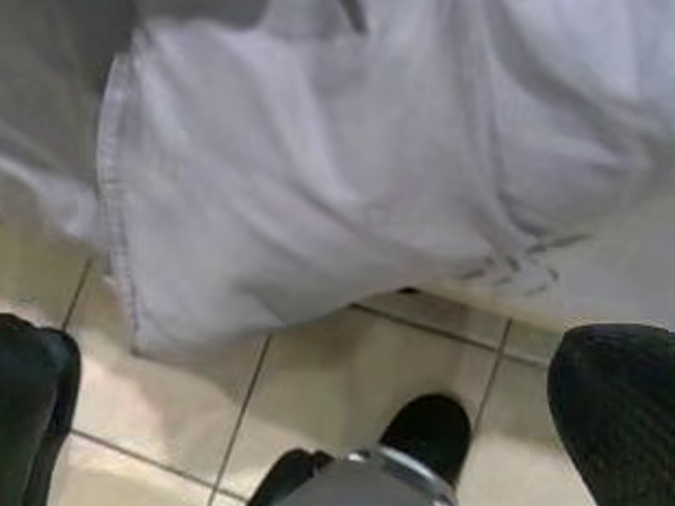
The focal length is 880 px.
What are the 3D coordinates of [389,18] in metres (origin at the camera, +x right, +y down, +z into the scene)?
(0.015, -0.069, 0.264)

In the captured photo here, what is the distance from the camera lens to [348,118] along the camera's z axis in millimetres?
284

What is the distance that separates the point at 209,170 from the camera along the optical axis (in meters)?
0.315

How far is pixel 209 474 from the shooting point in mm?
705

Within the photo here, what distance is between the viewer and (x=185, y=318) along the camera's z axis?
37.2 centimetres

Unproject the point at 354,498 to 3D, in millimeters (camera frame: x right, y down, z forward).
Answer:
(6, 85, 301)

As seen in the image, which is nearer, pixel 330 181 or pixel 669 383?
pixel 669 383

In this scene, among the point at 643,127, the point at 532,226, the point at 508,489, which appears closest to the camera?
the point at 643,127

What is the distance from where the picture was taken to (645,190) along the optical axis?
28.8 centimetres

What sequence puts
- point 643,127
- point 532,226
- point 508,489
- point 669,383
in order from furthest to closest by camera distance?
point 508,489 → point 532,226 → point 643,127 → point 669,383

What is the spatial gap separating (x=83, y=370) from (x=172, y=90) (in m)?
0.494

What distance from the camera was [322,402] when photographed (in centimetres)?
70.2

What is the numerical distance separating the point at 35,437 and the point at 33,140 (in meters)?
0.345

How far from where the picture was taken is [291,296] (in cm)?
34.7

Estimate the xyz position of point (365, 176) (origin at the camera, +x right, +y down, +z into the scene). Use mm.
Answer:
(9, -25, 293)

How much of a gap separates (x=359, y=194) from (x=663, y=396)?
219mm

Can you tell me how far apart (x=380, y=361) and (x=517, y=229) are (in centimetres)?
39.8

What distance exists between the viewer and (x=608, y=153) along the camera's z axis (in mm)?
275

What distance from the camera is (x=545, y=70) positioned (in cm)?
26.6

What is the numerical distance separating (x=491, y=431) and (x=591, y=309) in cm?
26.1

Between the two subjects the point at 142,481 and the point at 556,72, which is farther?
the point at 142,481

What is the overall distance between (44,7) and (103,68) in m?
0.033

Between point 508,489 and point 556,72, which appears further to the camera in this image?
point 508,489
